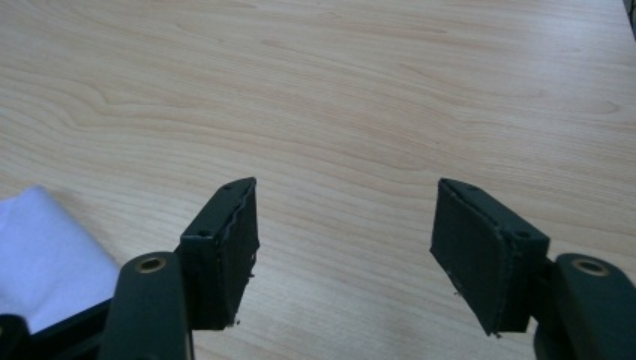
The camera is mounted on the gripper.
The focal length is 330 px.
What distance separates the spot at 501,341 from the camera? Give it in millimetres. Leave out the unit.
127

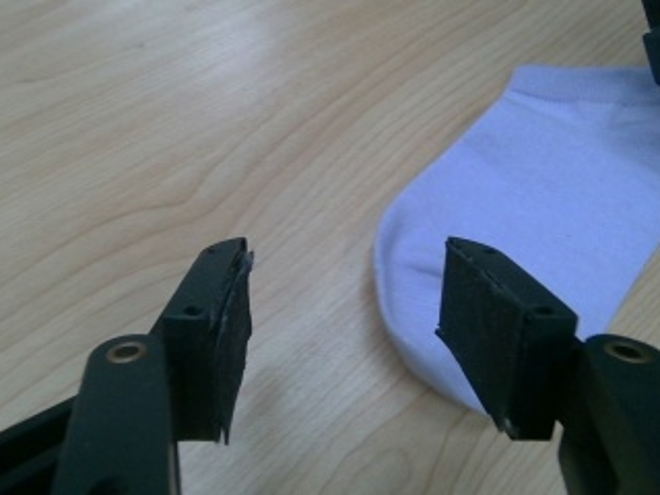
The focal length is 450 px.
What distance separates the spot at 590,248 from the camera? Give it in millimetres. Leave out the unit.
168

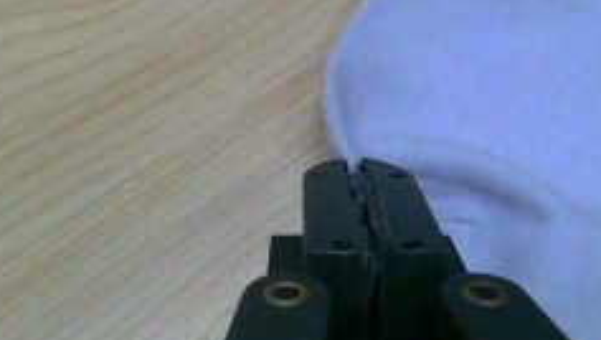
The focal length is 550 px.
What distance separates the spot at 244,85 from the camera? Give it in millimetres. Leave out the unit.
131

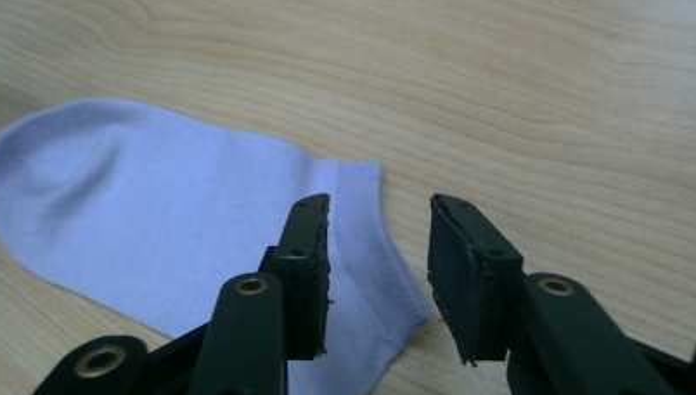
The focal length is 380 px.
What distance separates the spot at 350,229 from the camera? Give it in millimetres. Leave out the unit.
135

